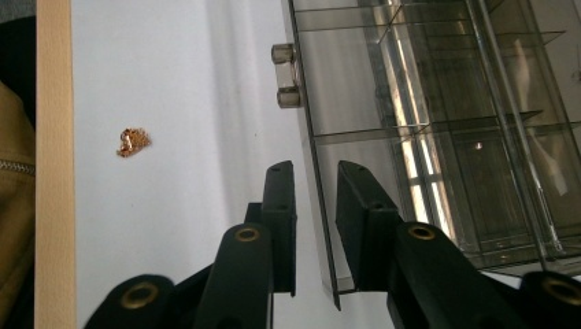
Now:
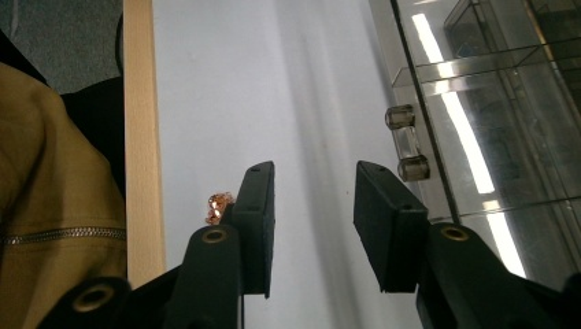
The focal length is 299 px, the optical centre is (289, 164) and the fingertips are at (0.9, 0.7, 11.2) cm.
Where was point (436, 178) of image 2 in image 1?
[303, 107]
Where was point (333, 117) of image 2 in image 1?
[248, 66]
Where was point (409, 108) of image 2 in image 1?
[290, 46]
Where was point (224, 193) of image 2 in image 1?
[138, 128]
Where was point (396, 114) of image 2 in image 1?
[279, 50]
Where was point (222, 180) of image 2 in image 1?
[136, 116]
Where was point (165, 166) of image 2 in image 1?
[77, 101]
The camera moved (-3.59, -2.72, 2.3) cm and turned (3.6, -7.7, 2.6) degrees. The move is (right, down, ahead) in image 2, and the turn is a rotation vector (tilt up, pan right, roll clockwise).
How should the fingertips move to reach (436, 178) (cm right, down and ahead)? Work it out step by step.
Match in image 1: (303, 107)
Lens distortion: small
Without the rotation = (303, 107) rotated by (-3.6, 7.7, -2.6) degrees = (341, 124)
Disparity in x = 341 − 436 = -95 px
Pixels from centre = 341 − 289 = 52 px
Depth = (focal length × move right − pixels from centre × move ahead) ÷ disparity = (299 × (-3.59) − 52 × 2.3) ÷ (-95) = (-1073.41 − 119.6) ÷ (-95) = -1193.01 ÷ (-95) = 12.6 cm
Right of the camera = (x − centre x) × depth ÷ focal length = (436 − 289) × 12.6 ÷ 299 = 6.2 cm
Down from the camera = (y − centre y) × depth ÷ focal length = (178 − 164) × 12.6 ÷ 299 = 0.6 cm
Offset = (right, down, depth) − fingertips = (6.2, 0.6, 12.6) − (0.9, 0.7, 11.2) = (5.3, -0.1, 1.4) cm
Between the fingers? no
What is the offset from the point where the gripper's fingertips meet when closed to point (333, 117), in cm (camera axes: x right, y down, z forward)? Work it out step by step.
Match in image 1: (248, 66)
Lens distortion: small
Without the rotation = (248, 66) rotated by (-3.6, 7.7, -2.6) degrees = (285, 88)
Disparity in x = 285 − 333 = -48 px
Pixels from centre = 285 − 289 = -4 px
Depth = (focal length × move right − pixels from centre × move ahead) ÷ disparity = (299 × (-3.59) − (-4) × 2.3) ÷ (-48) = (-1073.41 − (-9.2)) ÷ (-48) = -1064.21 ÷ (-48) = 22.2 cm
Right of the camera = (x − centre x) × depth ÷ focal length = (333 − 289) × 22.2 ÷ 299 = 3.3 cm
Down from the camera = (y − centre y) × depth ÷ focal length = (117 − 164) × 22.2 ÷ 299 = -3.5 cm
Offset = (right, down, depth) − fingertips = (3.3, -3.5, 22.2) − (0.9, 0.7, 11.2) = (2.4, -4.2, 11.0) cm
Between the fingers? no
